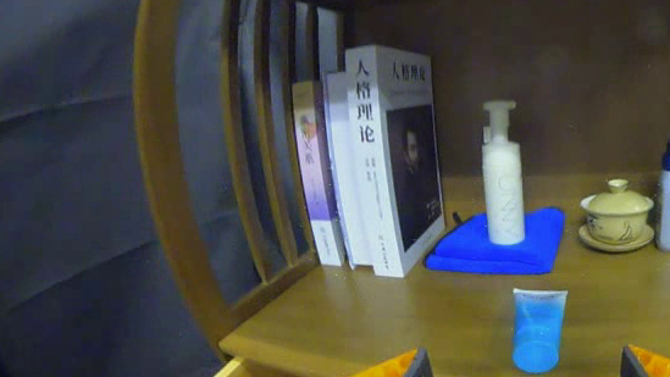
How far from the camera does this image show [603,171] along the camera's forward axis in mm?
435

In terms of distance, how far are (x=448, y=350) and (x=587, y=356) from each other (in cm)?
10.2

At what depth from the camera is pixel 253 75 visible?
406 mm

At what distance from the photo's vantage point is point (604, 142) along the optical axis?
1.396ft

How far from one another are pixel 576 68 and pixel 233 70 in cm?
41.2

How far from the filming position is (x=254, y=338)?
339mm

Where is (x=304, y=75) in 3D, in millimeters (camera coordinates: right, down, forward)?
(-46, -150, 467)

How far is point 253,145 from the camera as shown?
0.425 meters

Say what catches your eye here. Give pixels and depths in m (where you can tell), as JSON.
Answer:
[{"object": "wooden cabinet", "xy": [524, 99]}, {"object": "blue tube", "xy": [538, 328]}, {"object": "pump bottle", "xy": [502, 178], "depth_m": 0.400}, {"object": "lidded tea cup", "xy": [618, 212], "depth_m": 0.329}, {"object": "blue cloth", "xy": [499, 258], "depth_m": 0.375}]

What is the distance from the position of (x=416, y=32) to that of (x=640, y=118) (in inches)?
13.29

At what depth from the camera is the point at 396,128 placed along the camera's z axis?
0.412 meters

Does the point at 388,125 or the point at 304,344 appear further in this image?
the point at 388,125

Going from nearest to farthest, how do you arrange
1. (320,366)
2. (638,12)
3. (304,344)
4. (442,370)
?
(442,370) → (320,366) → (304,344) → (638,12)

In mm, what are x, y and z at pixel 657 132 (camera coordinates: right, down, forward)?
(402, -88, 384)

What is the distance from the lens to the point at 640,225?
32.6 cm

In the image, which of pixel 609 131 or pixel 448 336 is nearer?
pixel 448 336

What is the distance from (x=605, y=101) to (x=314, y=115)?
1.193 feet

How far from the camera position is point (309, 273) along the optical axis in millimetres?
465
